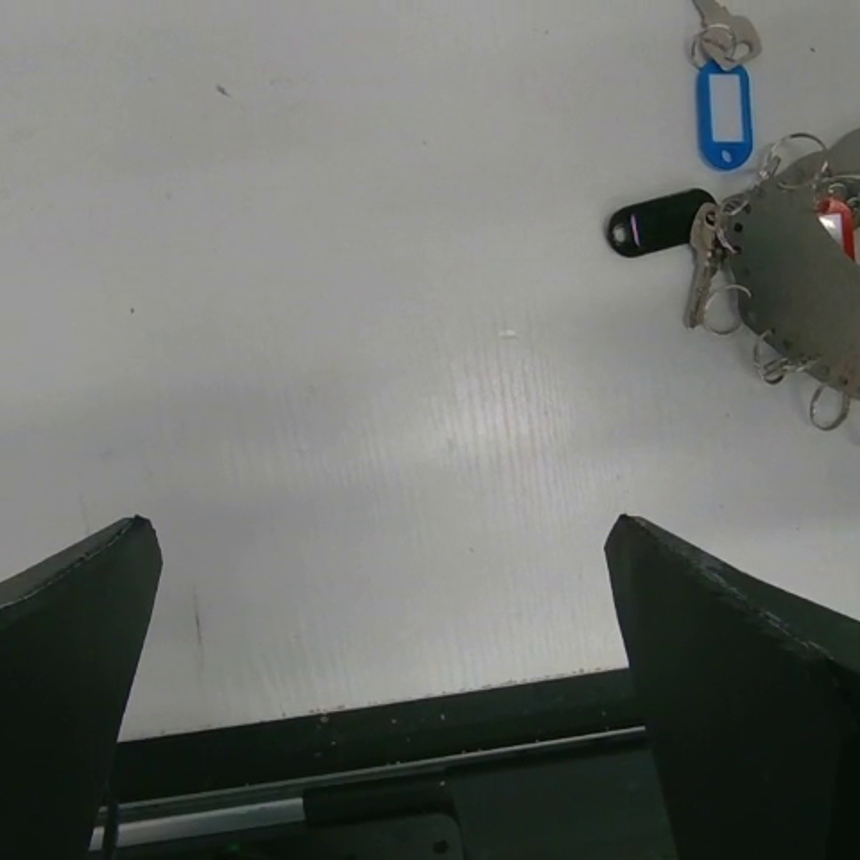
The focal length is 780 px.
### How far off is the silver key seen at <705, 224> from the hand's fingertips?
0.250m

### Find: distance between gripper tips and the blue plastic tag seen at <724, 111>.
0.283m

